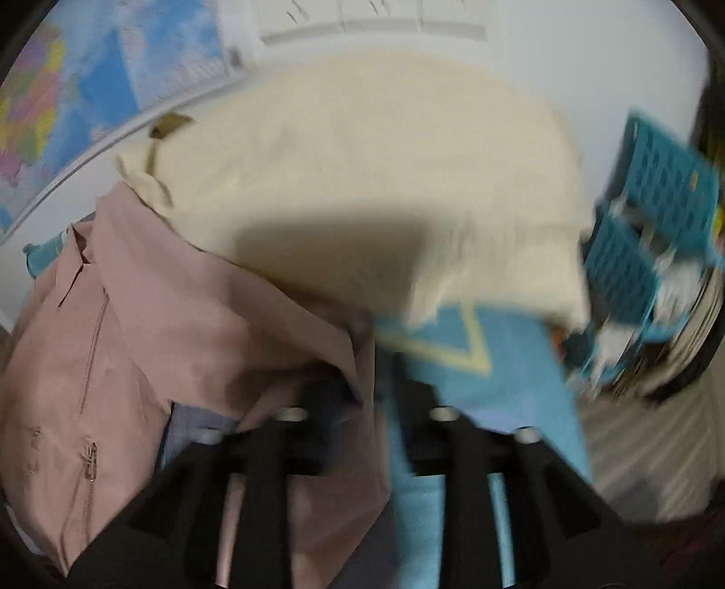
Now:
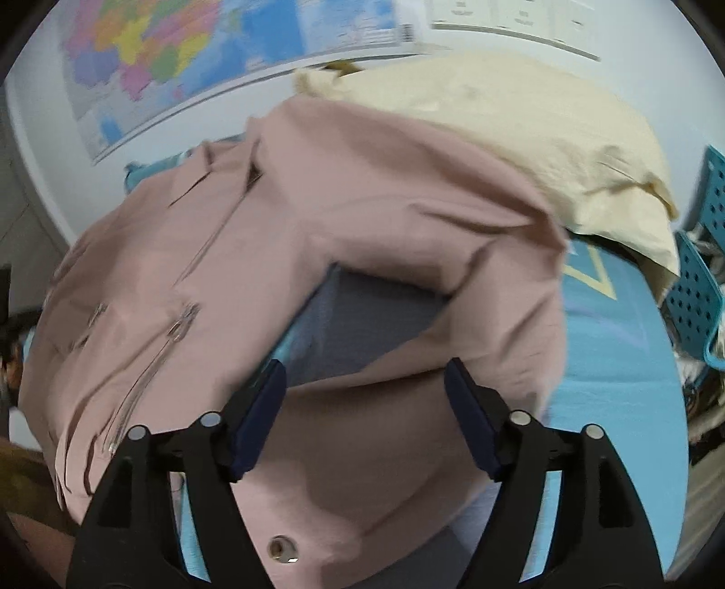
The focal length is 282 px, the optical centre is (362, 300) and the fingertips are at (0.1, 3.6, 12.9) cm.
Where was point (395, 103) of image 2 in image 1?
[201, 180]
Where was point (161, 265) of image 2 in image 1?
[64, 388]
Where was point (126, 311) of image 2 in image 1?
[55, 437]
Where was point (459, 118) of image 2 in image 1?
[257, 198]
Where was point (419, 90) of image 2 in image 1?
[229, 153]
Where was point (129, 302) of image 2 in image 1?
[54, 427]
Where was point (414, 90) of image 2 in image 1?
[224, 155]
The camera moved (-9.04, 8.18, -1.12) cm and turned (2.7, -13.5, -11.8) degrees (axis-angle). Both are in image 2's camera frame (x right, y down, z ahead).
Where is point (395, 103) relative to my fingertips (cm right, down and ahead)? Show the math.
Match in image 1: (201, 180)
Lens distortion: too large to triangulate
Depth ≈ 20.5 cm
Right of the camera ≈ 2.9 cm
Down from the camera ≈ -17.5 cm
From the fingertips = (right, down, depth) − fingertips = (2.9, -17.5, 20.5) − (0.1, 3.6, 12.9) = (2.8, -21.1, 7.6) cm
Between the fingers? no
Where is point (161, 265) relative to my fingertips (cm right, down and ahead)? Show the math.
Match in image 1: (64, 388)
Lens distortion: too large to triangulate
Depth ≈ 24.5 cm
Right of the camera ≈ -21.7 cm
Down from the camera ≈ -3.7 cm
From the fingertips = (right, down, depth) − fingertips = (-21.7, -3.7, 24.5) − (0.1, 3.6, 12.9) = (-21.8, -7.3, 11.6) cm
Between the fingers? no
